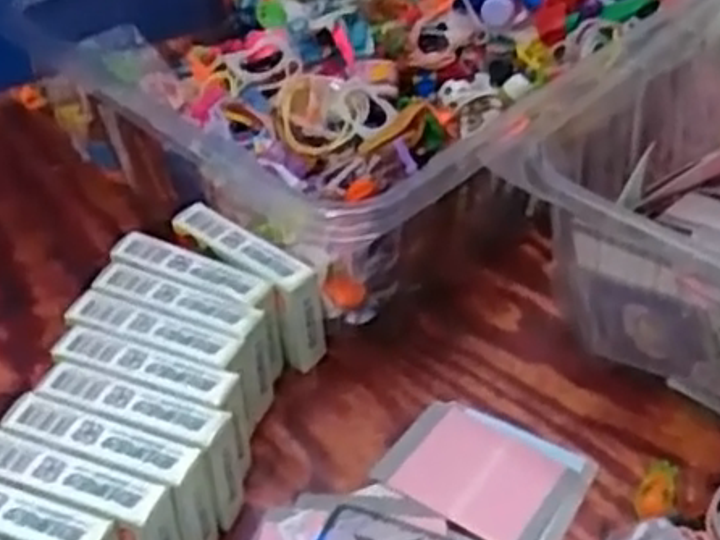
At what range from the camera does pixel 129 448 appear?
462mm

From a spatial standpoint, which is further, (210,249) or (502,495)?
(210,249)

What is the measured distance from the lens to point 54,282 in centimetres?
63.4

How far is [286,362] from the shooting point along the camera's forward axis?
575mm

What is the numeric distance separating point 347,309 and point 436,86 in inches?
7.43

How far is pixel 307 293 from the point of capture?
1.790 ft

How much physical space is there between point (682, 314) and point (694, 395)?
0.196 ft

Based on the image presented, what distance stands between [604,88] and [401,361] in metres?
0.197

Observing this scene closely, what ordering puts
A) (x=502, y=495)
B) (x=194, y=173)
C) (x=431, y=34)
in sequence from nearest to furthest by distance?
(x=502, y=495), (x=194, y=173), (x=431, y=34)

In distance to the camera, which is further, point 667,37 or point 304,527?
point 667,37

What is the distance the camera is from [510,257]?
0.644 metres

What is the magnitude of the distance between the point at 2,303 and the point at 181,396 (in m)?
0.201

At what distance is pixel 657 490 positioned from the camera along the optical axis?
50.2 cm

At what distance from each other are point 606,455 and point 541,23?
0.997ft

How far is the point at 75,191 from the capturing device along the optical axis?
28.27 inches

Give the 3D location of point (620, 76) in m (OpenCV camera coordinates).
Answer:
(0.152, -0.112, 0.584)

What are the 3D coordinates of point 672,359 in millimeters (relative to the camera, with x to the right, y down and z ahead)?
(165, 48, 536)

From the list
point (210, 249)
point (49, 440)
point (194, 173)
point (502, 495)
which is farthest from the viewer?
point (194, 173)

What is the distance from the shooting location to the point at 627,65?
587 millimetres

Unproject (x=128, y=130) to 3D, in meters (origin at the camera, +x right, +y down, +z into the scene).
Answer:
(-0.143, -0.087, 0.644)

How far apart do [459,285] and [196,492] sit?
23.0cm

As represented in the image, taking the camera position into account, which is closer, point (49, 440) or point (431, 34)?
point (49, 440)

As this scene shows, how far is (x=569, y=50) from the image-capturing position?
0.669 meters
